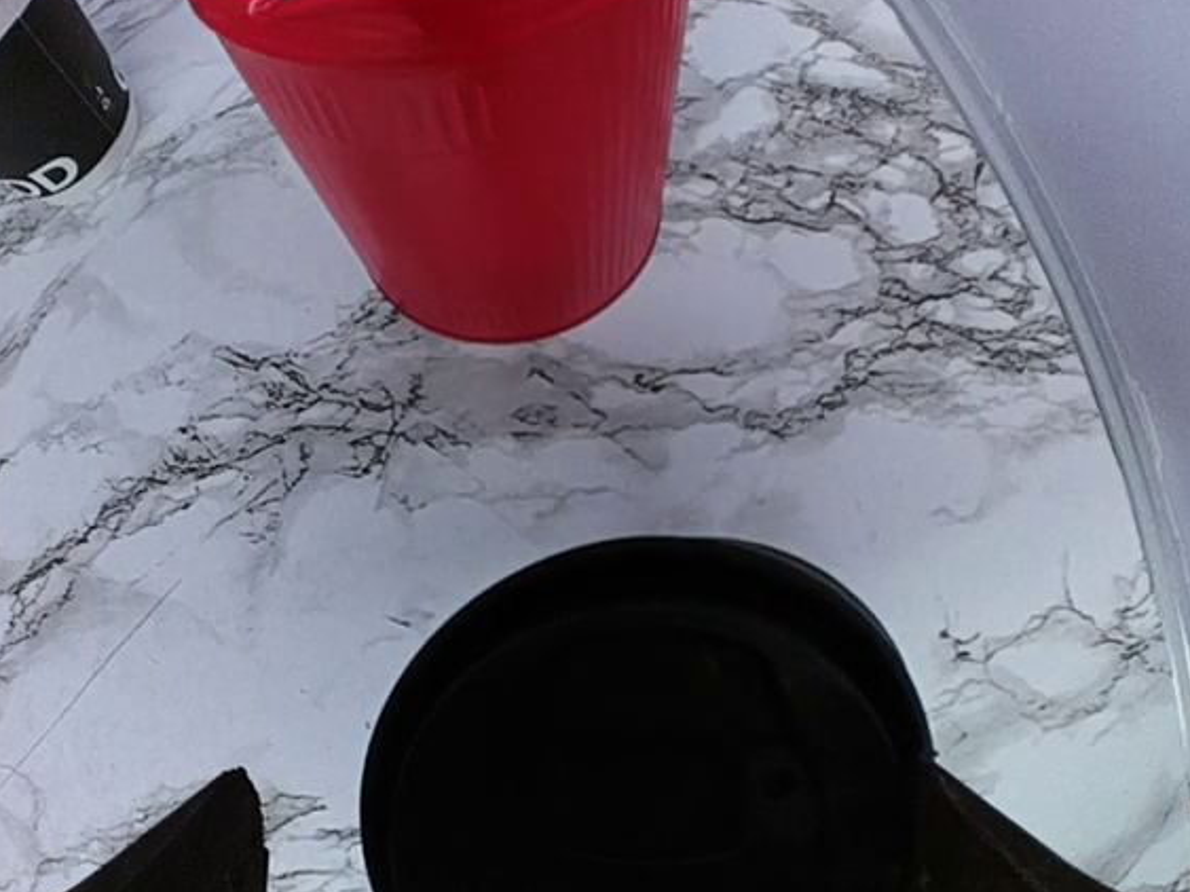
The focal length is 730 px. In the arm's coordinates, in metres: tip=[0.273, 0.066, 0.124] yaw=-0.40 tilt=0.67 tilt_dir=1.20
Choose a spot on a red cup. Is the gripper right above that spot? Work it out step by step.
Red cup: at (468, 100)
Where the gripper would land: (578, 810)
Error right in the image ≈ -0.016 m
Error up in the image ≈ 0.113 m
Image right, in the arm's axes = (cos(yaw), sin(yaw)) = (cos(-0.40), sin(-0.40)) = (0.921, -0.389)
Image up, in the arm's axes = (-sin(yaw), cos(yaw)) = (0.389, 0.921)
Move = error right · image right + error up · image up = -0.016 · (0.921, -0.389) + 0.113 · (0.389, 0.921) = (0.029, 0.110) m
Goal = tip + move = (0.273, 0.066) + (0.029, 0.110) = (0.302, 0.176) m
Length of the move = √(0.029² + 0.110²) = 0.114 m
Lined up (within 0.02 m)? 0.114 ≥ 0.02, so no
